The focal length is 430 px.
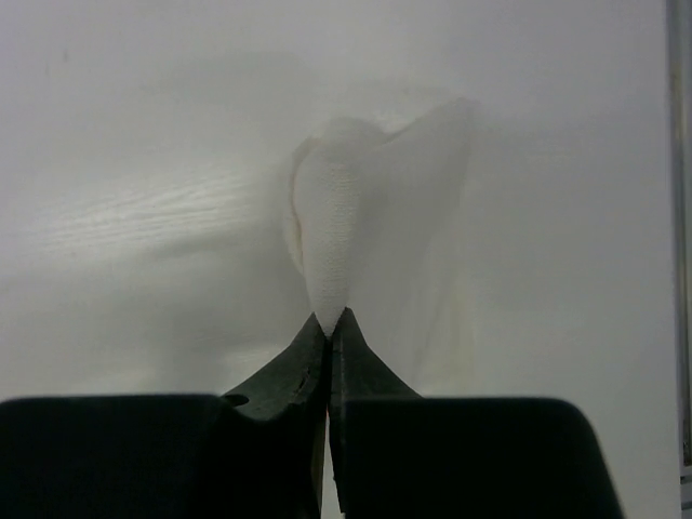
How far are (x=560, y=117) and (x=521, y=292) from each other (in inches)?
5.80

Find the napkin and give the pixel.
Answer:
[357, 205]

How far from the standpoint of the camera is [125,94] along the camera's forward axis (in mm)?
323

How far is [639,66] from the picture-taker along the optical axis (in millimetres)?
343

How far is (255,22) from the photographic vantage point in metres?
0.320

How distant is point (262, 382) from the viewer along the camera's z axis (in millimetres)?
85

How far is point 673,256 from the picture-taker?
37.2cm

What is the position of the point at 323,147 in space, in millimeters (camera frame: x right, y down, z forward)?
(-19, -90, 335)

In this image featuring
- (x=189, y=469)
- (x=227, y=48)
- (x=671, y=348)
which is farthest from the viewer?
(x=671, y=348)

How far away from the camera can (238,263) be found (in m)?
0.347

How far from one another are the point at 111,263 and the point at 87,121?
111mm

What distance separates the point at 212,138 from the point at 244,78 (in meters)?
0.052

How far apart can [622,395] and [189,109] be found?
44.8 cm

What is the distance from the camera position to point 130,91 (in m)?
0.323

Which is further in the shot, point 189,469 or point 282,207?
point 282,207

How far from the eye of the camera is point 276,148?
335 mm

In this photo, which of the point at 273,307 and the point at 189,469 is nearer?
the point at 189,469

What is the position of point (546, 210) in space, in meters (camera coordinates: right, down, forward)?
(0.166, -0.044, 0.356)
